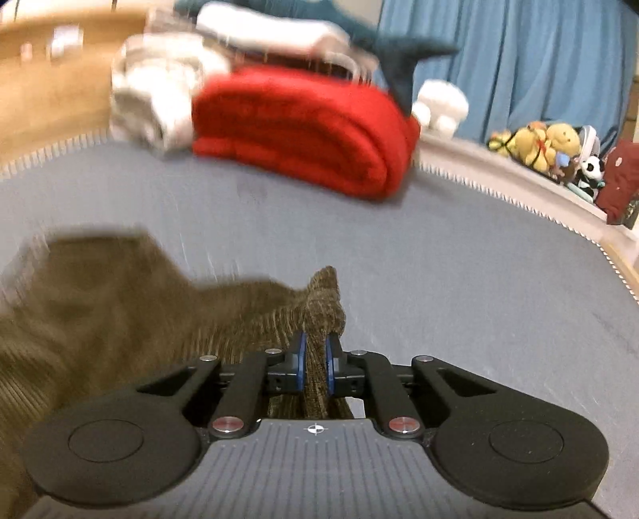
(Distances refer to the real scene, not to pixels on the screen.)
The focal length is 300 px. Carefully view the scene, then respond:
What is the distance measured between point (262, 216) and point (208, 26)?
731 mm

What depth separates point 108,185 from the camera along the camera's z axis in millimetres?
556

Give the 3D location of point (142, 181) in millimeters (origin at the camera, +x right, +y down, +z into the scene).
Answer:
(-407, -200, 590)

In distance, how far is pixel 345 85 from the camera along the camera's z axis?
615 millimetres

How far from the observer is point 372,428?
2.24 inches

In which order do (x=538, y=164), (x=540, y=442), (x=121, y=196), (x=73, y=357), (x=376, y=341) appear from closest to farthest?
(x=540, y=442) < (x=73, y=357) < (x=376, y=341) < (x=121, y=196) < (x=538, y=164)

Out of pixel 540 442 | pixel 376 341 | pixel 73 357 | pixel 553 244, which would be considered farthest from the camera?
pixel 553 244

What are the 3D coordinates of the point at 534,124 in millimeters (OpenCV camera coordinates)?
(1061, -702, 1049)

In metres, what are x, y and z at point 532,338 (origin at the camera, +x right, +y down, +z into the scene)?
(0.299, 0.098, 0.329)

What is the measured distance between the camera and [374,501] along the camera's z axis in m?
0.037

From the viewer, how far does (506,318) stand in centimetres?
36.0

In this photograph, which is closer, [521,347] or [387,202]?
[521,347]

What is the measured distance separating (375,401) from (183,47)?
103.8cm

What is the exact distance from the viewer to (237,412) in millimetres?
61

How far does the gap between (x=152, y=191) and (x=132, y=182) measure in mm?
97

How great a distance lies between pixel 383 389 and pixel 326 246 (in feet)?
1.258

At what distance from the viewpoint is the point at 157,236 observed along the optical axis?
1.334 feet

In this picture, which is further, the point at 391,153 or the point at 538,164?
the point at 538,164

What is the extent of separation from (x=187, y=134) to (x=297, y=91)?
37.5 centimetres

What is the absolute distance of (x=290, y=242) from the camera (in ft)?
1.471

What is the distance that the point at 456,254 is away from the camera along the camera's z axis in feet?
1.639

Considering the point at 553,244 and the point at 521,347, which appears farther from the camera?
the point at 553,244

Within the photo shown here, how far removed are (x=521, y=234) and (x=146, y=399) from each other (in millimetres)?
859
